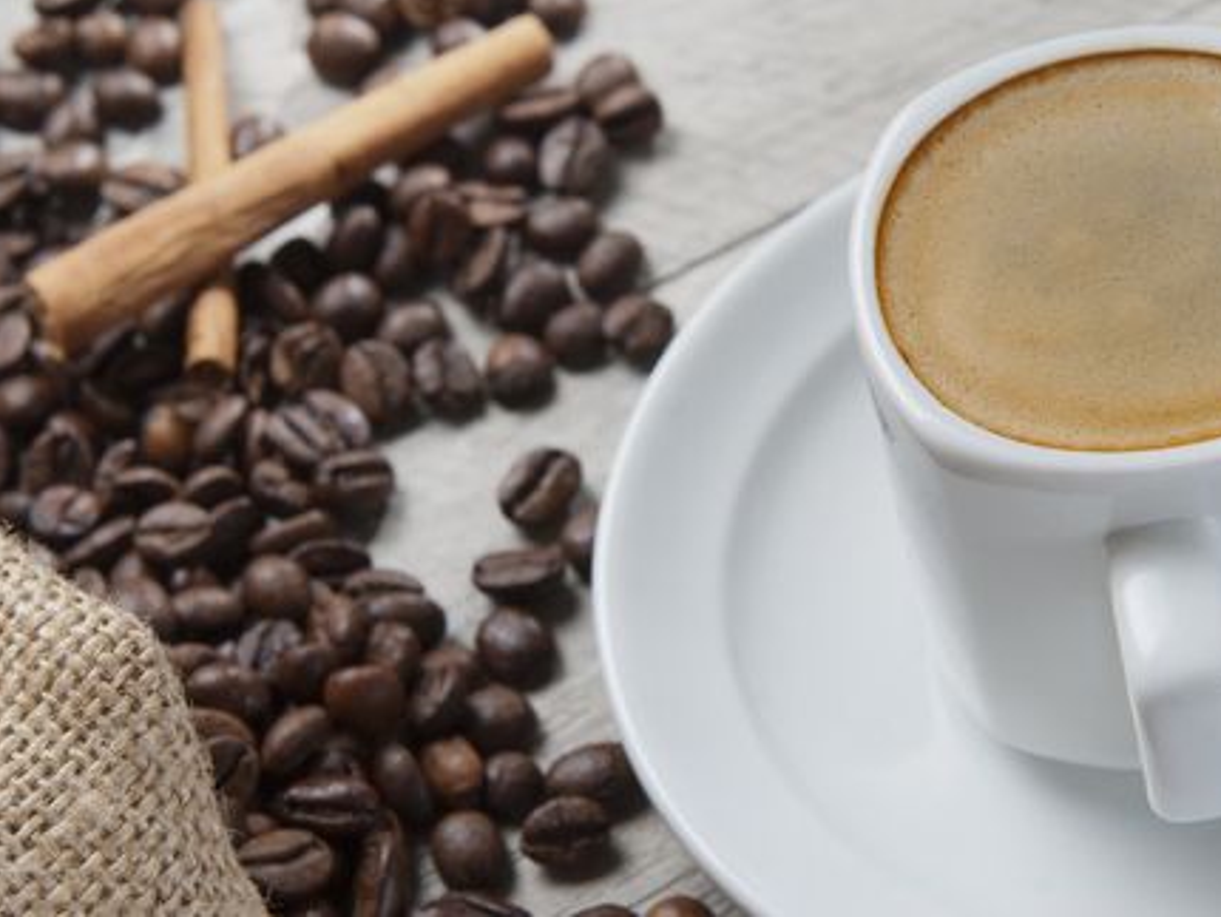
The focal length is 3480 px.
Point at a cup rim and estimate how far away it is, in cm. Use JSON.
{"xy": [1168, 458], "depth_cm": 33.6}
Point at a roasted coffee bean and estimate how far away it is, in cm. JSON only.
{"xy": [330, 804], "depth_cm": 43.2}
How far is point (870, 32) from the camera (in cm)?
53.3
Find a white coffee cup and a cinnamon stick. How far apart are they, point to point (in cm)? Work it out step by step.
White coffee cup: at (1174, 532), depth ≈ 33.8 cm
Cinnamon stick: at (274, 185), depth ≈ 50.3 cm
Difference across the image ≈ 11.8 cm
Depth difference = 50.3 − 33.8 = 16.5 cm
Straight-line distance = √(difference across the image² + depth difference²) = √(11.8² + 16.5²) = 20.3 cm
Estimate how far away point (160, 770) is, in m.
0.370
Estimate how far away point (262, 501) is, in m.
0.475
